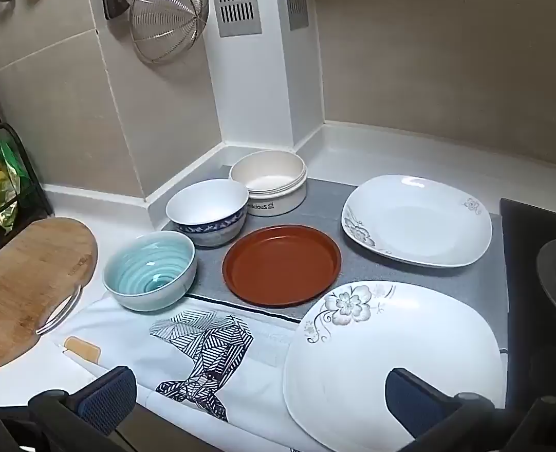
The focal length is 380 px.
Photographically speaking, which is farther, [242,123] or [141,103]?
[242,123]

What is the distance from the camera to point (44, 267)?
1.755ft

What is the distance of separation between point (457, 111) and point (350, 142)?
23.2 cm

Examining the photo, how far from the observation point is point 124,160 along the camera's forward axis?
0.550 meters

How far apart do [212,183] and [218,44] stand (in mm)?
262

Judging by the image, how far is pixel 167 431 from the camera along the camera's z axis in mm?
310

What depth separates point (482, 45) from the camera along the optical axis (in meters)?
0.545

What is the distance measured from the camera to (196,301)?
0.451m

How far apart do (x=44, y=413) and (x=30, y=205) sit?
0.784m

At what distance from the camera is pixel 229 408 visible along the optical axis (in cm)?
32.1

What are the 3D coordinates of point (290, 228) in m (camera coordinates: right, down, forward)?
(0.017, 0.004, 0.541)

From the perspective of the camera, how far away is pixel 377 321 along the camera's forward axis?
0.389 m

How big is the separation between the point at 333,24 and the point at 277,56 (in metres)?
0.162

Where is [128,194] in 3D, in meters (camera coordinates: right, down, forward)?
(-0.247, -0.057, 0.596)

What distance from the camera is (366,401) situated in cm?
31.4

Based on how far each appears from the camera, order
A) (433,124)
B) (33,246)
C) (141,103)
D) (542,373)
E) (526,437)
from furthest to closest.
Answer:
(433,124) > (33,246) > (141,103) > (542,373) > (526,437)

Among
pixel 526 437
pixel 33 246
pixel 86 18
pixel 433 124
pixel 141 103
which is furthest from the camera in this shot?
pixel 433 124

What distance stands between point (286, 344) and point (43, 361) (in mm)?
310

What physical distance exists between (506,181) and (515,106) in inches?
5.82

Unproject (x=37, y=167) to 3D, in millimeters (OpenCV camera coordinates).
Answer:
(-515, -144, 698)

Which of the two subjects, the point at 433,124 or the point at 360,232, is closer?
the point at 360,232

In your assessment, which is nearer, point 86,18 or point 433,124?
point 86,18

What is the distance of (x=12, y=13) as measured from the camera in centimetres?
46.2
